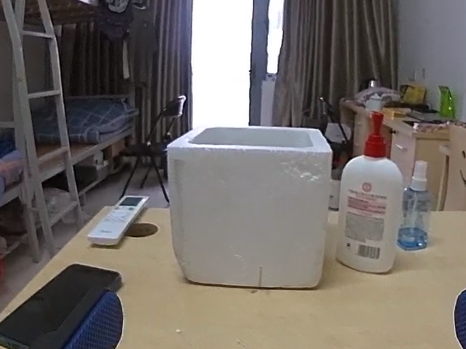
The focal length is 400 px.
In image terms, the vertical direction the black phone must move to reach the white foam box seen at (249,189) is up.
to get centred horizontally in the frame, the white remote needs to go right.
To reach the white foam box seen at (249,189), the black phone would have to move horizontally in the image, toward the right.
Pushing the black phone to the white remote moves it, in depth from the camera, farther
